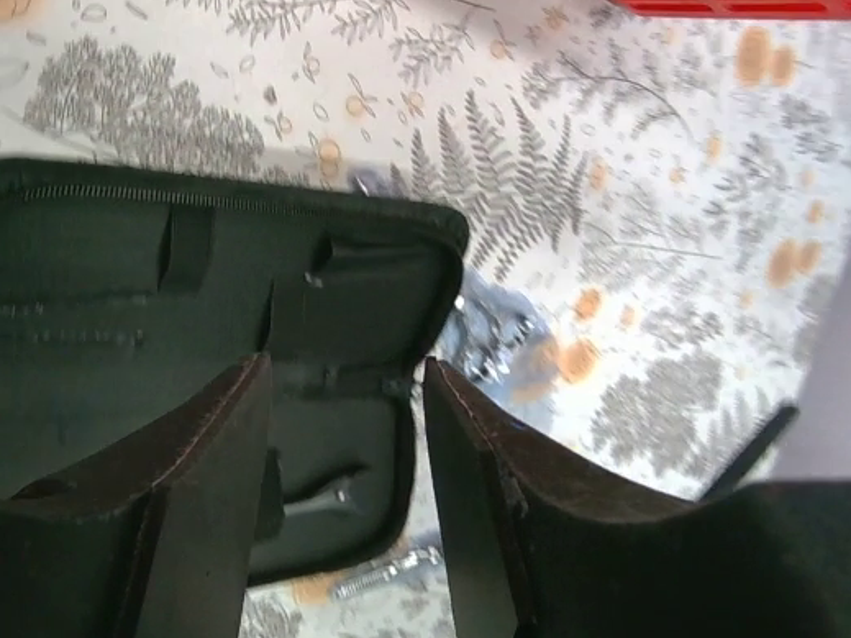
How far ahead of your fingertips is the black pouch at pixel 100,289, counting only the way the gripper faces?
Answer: 7.3 cm.
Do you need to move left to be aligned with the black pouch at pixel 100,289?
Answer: Yes.
